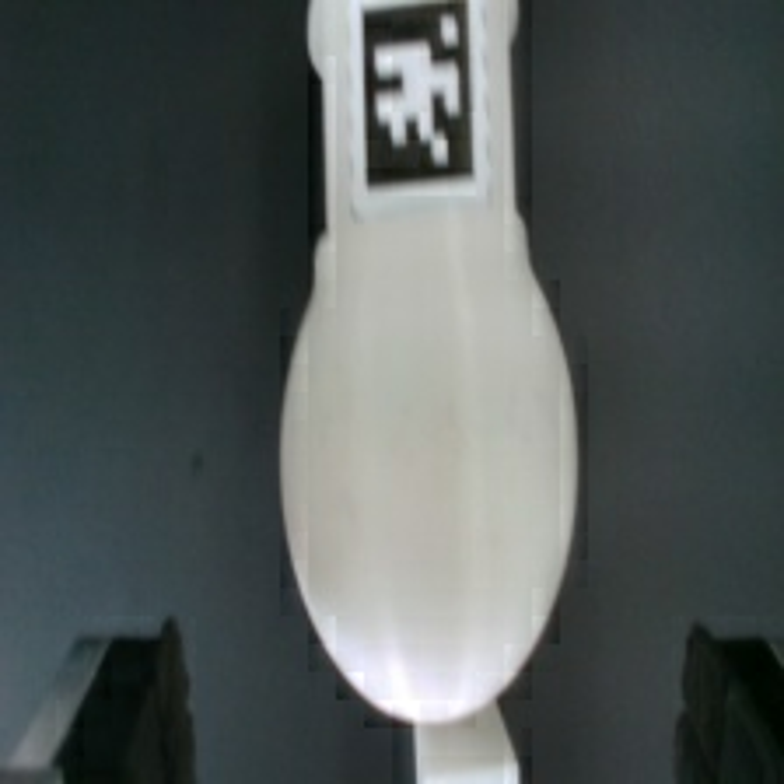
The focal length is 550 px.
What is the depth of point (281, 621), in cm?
14.5
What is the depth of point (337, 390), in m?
0.099
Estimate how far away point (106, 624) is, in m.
0.143
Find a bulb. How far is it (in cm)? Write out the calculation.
Location: (428, 456)
Edges: (295, 360), (561, 360)
Size in the image = 561 - 295 = 266 px
Physical size ≈ 5.0 cm
Depth = focal length * physical size / size in the image = 550 * 5.0 / 266 = 10.3 cm
